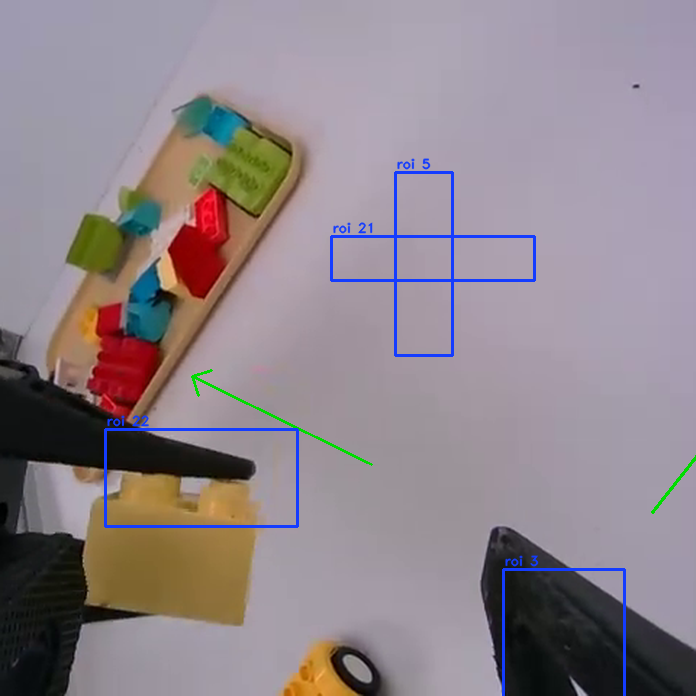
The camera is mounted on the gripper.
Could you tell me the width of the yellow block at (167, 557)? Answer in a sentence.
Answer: I'd estimate 3.3 cm.
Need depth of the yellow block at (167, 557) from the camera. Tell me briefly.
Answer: Estimated at 11.2 cm.
